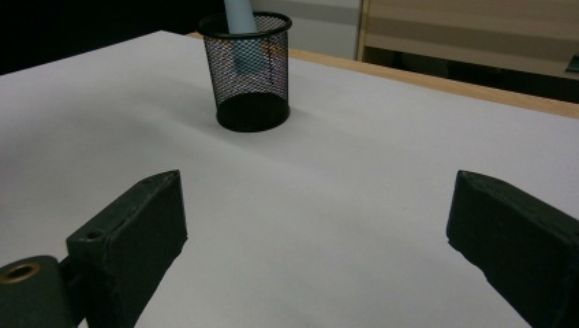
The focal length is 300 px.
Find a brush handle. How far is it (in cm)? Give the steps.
Position in the image: (241, 21)
Edge pixels: (226, 19), (252, 14)
Span in the image = sqrt((252 - 226)^2 + (19 - 14)^2) = 26 px
Actual span: about 2.3 cm
Distance = focal length * actual span / span in the image = 300 * 2.3 / 26 = 26.5 cm
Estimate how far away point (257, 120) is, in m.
0.31
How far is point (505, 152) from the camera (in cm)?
27.2
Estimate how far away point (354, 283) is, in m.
0.18
